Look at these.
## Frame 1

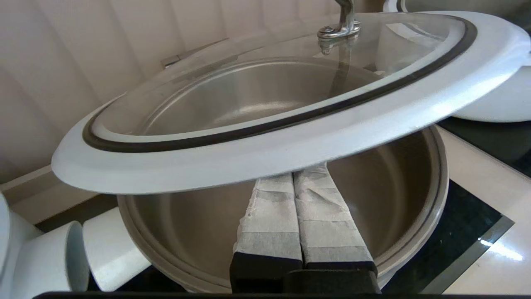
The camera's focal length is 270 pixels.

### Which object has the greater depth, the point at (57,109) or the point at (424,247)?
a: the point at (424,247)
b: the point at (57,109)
b

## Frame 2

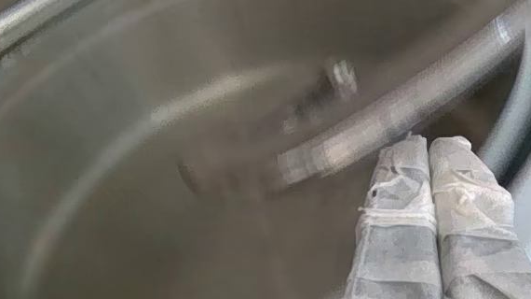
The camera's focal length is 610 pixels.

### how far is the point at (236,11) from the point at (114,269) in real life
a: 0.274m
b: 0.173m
b

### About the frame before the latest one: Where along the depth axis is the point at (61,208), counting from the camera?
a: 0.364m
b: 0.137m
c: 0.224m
a

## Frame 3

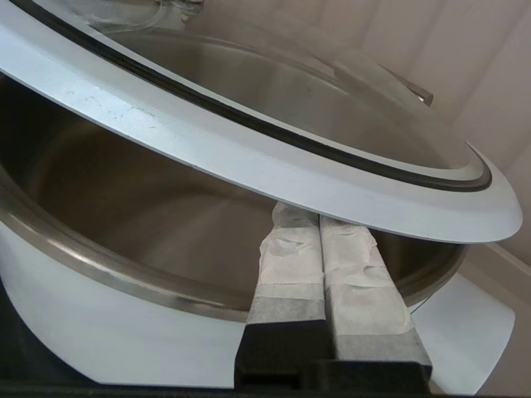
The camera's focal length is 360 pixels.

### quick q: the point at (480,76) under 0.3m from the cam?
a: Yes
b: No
b

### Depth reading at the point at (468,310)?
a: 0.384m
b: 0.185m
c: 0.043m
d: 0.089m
b

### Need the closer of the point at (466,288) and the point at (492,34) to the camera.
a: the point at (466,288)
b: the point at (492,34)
a

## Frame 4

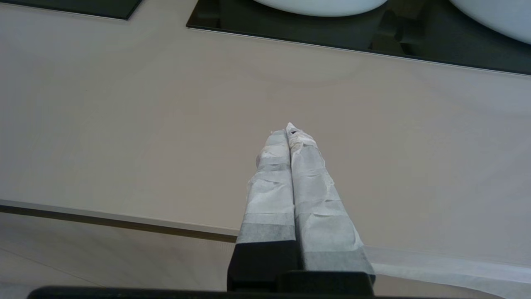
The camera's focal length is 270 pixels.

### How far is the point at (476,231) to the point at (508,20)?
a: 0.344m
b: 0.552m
a

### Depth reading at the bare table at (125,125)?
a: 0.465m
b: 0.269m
b

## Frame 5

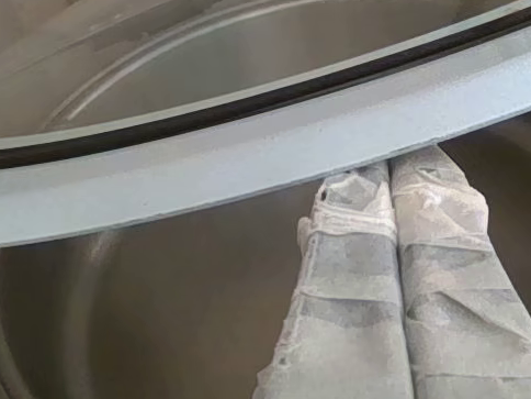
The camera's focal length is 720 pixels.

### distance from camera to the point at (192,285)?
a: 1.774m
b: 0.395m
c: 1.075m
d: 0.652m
b

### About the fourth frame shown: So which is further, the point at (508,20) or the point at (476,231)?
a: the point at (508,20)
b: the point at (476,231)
a

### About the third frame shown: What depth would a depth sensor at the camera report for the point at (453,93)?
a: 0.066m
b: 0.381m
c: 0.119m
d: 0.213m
b

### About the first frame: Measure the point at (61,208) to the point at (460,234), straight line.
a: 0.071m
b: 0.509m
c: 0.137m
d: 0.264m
b

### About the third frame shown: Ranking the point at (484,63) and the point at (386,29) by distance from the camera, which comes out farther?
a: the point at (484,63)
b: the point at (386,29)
b

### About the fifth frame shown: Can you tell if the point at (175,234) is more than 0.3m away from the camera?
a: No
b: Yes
b

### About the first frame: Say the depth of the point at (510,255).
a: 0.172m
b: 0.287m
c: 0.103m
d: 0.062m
b

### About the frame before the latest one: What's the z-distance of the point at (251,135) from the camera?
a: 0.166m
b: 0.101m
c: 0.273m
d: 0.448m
c

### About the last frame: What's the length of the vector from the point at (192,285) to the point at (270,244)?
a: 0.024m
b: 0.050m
b

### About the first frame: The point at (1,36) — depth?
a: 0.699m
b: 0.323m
b

